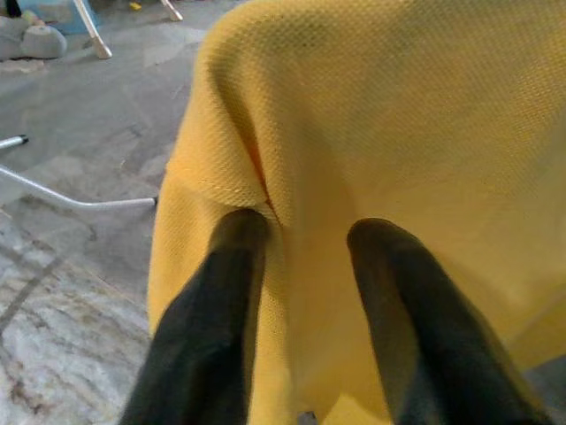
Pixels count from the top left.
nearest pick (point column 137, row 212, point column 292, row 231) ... point column 292, row 231
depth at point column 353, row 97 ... 9 centimeters
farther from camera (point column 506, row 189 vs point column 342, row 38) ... point column 506, row 189
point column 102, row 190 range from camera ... 105 centimeters
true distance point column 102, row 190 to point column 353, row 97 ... 111 centimeters
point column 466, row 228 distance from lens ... 13 centimeters
